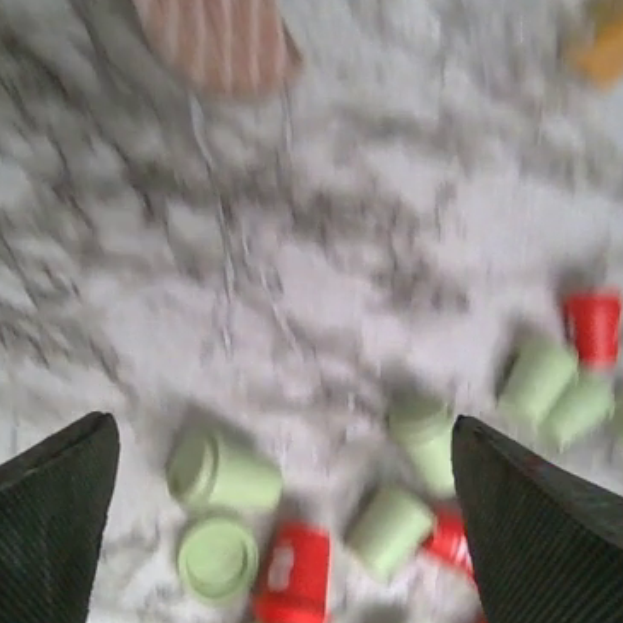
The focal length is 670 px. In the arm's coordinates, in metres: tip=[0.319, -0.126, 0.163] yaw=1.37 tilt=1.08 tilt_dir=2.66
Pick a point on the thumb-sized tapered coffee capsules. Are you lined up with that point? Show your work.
Thumb-sized tapered coffee capsules: pixel (294, 581)
Going straight down, the gripper lands at: (112, 433)
Error right in the picture ≈ 0.074 m
Error up in the picture ≈ -0.063 m
Picture right, in the arm's axes = (cos(yaw), sin(yaw)) = (cos(1.37), sin(1.37)) = (0.199, 0.980)
Picture up, in the arm's axes = (-sin(yaw), cos(yaw)) = (-0.980, 0.199)
Move = error right × picture right + error up × picture up = 0.074 × (0.199, 0.980) + (-0.063) × (-0.980, 0.199) = (0.076, 0.060) m
New position = tip + move = (0.319, -0.126) + (0.076, 0.060) = (0.395, -0.066) m
Length of the move = √(0.076² + 0.060²) = 0.097 m
Lined up (within 0.02 m)? 0.097 ≥ 0.02, so no
